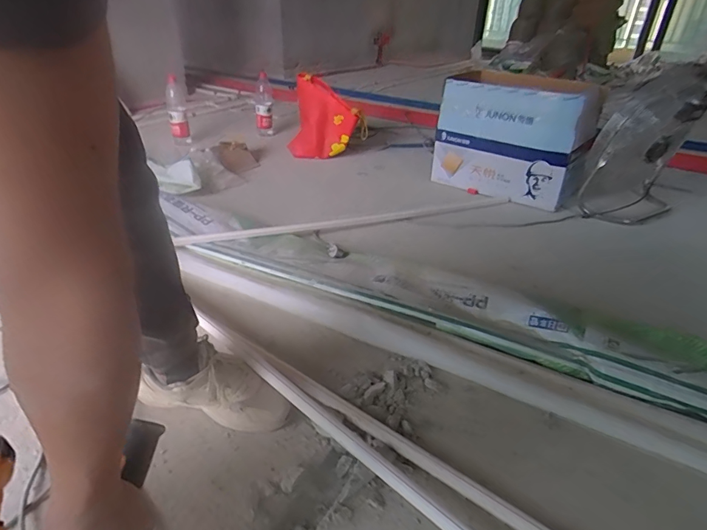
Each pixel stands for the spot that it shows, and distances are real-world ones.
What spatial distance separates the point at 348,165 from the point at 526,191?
830mm

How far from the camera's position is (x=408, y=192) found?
189.8cm

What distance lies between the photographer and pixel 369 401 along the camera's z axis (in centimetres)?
80.6

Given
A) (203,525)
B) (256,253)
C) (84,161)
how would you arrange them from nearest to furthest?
(84,161) < (203,525) < (256,253)

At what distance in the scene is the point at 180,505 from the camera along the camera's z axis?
629 millimetres

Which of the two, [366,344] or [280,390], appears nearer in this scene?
[280,390]

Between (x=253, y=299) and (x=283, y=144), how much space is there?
135.2cm

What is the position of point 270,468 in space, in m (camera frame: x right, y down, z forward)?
(-0.133, 0.326, 0.688)

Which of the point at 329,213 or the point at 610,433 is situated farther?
the point at 329,213

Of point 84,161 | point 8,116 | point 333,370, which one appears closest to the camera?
point 8,116

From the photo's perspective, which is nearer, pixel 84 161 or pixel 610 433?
pixel 84 161

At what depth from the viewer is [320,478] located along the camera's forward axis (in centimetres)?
70.1

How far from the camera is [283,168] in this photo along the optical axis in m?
2.15

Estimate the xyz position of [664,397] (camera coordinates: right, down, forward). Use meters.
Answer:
(0.563, 0.240, 0.778)

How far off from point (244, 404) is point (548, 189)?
4.387 feet

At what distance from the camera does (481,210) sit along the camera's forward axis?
1.75m

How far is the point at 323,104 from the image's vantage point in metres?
1.98

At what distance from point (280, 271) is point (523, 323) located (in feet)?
1.94

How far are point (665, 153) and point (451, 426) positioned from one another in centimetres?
138.5

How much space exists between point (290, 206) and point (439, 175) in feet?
2.23

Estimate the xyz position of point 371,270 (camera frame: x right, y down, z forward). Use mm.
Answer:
(47, 14, 1138)

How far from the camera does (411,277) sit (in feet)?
3.60

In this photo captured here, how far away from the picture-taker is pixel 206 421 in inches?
29.84
